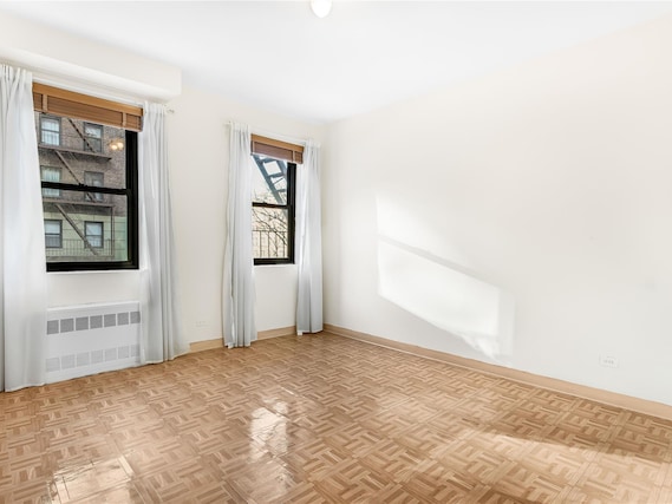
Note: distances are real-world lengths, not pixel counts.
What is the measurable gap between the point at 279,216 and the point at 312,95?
5.44 ft

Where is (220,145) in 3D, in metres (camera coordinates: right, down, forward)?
(-1.33, -1.23, 4.51)

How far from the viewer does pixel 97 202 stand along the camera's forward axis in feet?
12.5

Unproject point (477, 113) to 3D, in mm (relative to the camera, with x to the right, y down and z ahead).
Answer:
(1411, -1372, 3750)

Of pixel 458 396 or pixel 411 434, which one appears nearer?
pixel 411 434

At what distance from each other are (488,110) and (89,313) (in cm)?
421

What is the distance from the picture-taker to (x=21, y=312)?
3.23 meters

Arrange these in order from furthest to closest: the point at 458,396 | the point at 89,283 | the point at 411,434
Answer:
the point at 89,283, the point at 458,396, the point at 411,434

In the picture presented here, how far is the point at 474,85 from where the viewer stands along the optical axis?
3772 mm

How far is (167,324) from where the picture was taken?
400 cm

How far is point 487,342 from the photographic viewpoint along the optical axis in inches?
143

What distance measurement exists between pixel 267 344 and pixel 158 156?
7.99 ft

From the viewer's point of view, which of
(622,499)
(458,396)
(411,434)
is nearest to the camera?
(622,499)

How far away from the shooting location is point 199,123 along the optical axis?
14.2 ft

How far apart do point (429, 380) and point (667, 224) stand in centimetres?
220

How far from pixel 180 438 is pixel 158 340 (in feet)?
5.66

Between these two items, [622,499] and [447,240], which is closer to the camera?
[622,499]

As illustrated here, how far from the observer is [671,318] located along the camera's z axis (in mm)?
2638

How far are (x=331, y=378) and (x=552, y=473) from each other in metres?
1.93

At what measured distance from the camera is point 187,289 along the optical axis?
4.29 meters

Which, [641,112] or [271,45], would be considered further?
[271,45]

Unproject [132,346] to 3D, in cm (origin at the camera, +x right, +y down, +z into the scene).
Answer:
(-199, 93, 385)

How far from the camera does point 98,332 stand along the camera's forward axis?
12.0 ft
